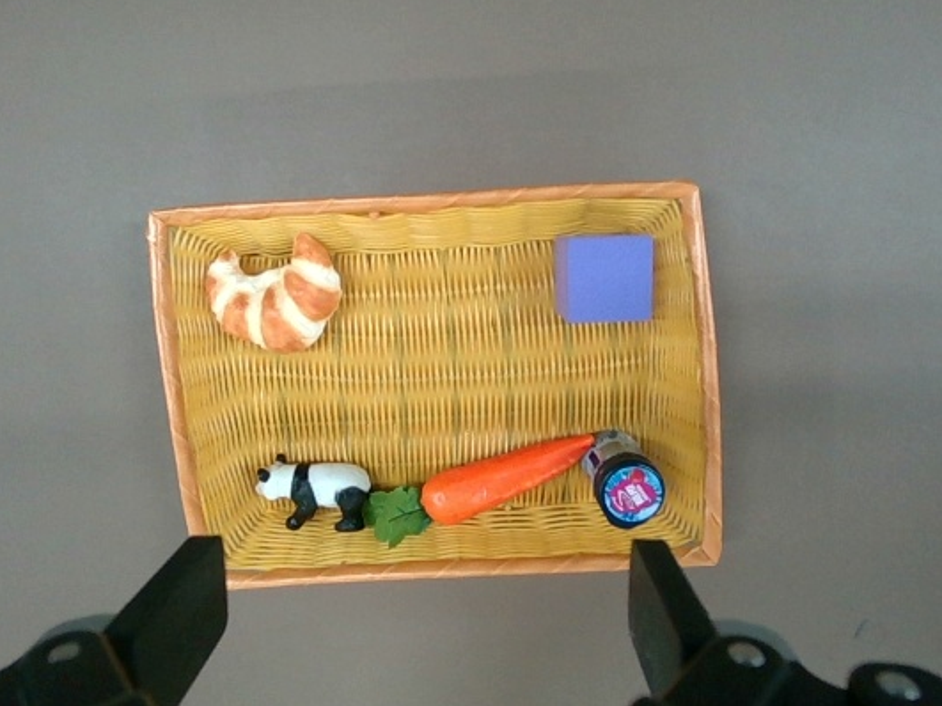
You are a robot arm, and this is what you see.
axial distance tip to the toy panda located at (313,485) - 36.2 cm
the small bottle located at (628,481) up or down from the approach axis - Down
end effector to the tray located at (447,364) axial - 39.2 cm
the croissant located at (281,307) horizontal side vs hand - Left
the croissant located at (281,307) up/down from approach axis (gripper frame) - 4.1 cm up
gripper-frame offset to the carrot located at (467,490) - 0.7 cm right, 10.2 cm down, 36.1 cm forward
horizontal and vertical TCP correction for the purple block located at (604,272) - 10.4 cm right, 6.7 cm up
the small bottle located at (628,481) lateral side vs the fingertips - Right
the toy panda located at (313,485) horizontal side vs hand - Left
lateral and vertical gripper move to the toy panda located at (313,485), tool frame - 11.3 cm left, 9.8 cm down
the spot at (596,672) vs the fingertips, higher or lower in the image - Lower
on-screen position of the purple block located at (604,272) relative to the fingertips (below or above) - Above
